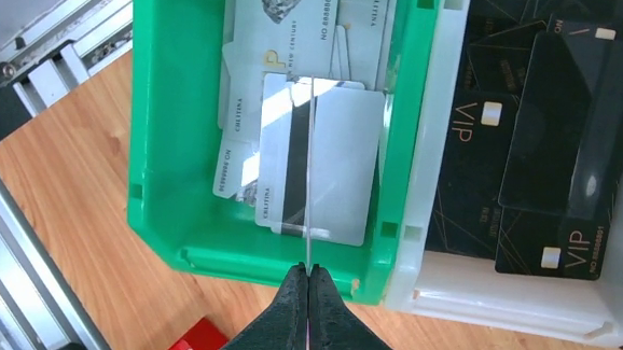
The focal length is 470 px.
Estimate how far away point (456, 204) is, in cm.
24.4
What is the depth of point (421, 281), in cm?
23.2
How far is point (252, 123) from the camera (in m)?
0.259
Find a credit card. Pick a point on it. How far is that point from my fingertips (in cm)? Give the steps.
Where the fingertips would meet: pixel (309, 277), depth ~ 14.9 cm
Credit card: pixel (465, 221), depth ~ 24.5 cm
Forward = object depth - fingertip depth = 24.5 - 14.9 = 9.6 cm
Right of the fingertips ~ 8.1 cm
Down from the fingertips ~ -1.8 cm
Distance = sqrt(forward**2 + right**2 + down**2) = sqrt(9.6**2 + 8.1**2 + (-1.8)**2) = 12.7 cm
